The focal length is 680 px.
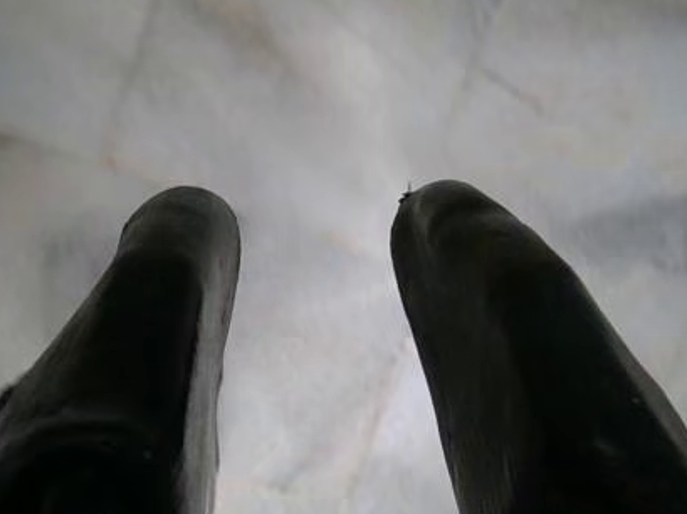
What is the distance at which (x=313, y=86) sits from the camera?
0.620 m

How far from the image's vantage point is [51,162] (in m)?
0.582

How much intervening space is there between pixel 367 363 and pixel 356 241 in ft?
0.388

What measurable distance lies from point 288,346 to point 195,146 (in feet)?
0.661

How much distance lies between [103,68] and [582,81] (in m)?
0.442

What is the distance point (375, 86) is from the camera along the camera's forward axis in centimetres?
62.9

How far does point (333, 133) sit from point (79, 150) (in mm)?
226

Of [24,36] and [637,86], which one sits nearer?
[24,36]

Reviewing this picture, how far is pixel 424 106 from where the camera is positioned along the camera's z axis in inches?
25.05

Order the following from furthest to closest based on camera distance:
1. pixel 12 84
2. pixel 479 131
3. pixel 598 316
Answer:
pixel 479 131 → pixel 12 84 → pixel 598 316

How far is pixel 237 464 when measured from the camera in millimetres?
634

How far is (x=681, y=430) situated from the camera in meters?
0.075

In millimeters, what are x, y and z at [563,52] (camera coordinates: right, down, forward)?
(206, -192, 660)

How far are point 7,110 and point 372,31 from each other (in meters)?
0.330

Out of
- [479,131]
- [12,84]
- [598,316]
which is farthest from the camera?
[479,131]

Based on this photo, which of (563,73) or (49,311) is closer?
(49,311)

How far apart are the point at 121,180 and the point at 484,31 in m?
0.359

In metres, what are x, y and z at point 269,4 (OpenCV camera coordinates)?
(-0.067, -0.226, 0.614)

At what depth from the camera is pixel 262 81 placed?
0.613 metres

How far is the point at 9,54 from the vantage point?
575mm

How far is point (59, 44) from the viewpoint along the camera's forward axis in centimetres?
58.2

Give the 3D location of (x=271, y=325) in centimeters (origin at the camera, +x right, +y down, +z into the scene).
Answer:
(-6.9, 6.3, 62.7)
